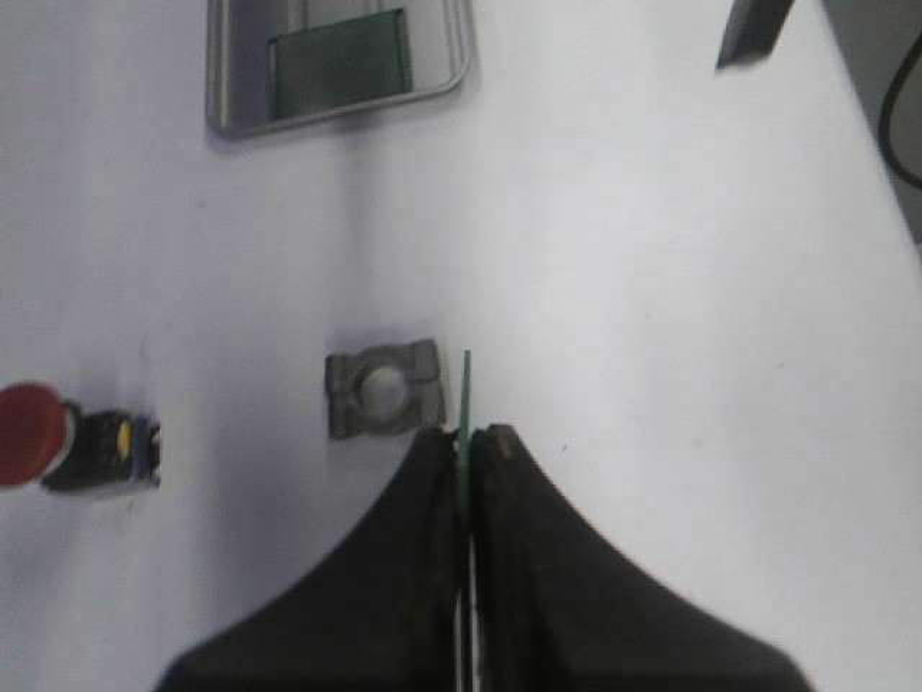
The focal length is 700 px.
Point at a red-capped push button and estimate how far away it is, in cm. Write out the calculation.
Pixel: (33, 418)
Endpoints: (33, 384), (33, 479)
Size in pixels = 479 − 384 = 95 px
Actual size ≈ 3.6 cm
Distance = focal length × actual size / size in pixels = 700 × 3.6 / 95 = 26.5 cm
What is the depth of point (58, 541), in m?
0.331
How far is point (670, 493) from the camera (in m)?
0.296
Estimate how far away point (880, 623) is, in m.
0.268
